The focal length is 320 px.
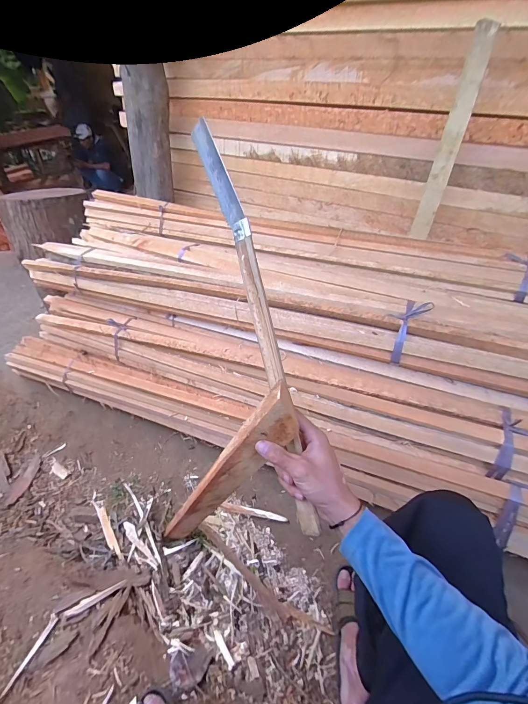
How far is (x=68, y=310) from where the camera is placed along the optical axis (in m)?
1.134

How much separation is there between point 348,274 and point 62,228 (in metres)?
1.171

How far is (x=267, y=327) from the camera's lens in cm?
42.6

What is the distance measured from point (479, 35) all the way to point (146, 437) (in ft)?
4.361

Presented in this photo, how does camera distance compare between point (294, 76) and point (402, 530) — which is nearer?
point (402, 530)

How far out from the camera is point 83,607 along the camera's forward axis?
0.709 meters

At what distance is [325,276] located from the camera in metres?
0.899

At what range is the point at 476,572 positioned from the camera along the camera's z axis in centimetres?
46.2

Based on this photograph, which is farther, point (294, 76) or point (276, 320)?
point (294, 76)

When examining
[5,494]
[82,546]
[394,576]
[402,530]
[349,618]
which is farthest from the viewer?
[5,494]

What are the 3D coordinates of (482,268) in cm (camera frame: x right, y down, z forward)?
(54.3, -20.8, 79.9)

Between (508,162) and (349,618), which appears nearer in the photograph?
(349,618)

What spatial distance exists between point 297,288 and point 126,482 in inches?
31.09

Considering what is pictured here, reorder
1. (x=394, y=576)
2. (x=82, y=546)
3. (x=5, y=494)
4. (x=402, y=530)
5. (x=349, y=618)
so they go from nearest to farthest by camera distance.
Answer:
1. (x=394, y=576)
2. (x=402, y=530)
3. (x=349, y=618)
4. (x=82, y=546)
5. (x=5, y=494)

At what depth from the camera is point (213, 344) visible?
0.915 metres

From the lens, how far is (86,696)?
60.8 cm

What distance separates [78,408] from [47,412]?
5.20 inches

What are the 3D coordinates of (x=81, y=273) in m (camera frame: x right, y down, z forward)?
(-0.596, -0.255, 1.049)

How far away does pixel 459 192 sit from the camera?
0.948m

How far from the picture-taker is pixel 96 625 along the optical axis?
690mm

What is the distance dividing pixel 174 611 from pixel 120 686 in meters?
0.152

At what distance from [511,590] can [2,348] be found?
1.791 m

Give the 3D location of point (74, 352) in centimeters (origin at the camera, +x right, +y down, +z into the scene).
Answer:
(-64.8, 0.1, 109.9)
